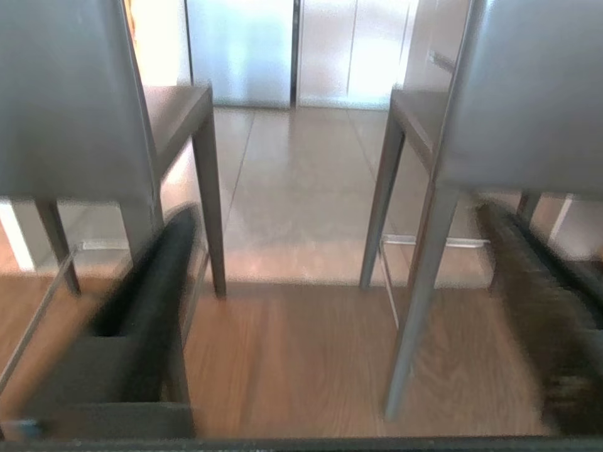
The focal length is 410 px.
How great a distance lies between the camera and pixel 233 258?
1.24 m

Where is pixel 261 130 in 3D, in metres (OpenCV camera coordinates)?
(-0.213, -0.510, 2.195)

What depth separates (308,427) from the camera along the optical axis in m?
0.80

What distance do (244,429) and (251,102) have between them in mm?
2082

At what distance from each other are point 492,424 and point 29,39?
960mm

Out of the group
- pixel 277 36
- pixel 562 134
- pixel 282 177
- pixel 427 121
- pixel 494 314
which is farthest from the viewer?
pixel 277 36

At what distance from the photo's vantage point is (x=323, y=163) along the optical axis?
185.9cm

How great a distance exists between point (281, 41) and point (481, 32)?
206.3 cm

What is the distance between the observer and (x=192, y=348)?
37.44 inches

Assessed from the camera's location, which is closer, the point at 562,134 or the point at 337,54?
the point at 562,134

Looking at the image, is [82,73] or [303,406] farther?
[303,406]

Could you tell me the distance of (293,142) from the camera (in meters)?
2.06

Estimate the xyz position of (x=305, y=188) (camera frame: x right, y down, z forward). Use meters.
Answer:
(0.017, -0.150, 1.644)

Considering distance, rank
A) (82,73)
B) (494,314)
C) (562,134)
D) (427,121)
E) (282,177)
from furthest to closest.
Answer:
(282,177)
(494,314)
(427,121)
(562,134)
(82,73)

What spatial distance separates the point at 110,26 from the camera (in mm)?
370

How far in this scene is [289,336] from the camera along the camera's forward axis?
0.99 meters

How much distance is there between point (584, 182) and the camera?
1.756 ft

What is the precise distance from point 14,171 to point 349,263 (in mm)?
933

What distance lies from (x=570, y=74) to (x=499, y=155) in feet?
0.38

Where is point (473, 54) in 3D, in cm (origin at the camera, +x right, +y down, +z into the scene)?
(19.6, -19.5, 45.9)

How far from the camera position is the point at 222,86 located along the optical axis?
2464 millimetres

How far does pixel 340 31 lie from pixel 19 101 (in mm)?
2260

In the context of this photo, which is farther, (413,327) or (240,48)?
(240,48)
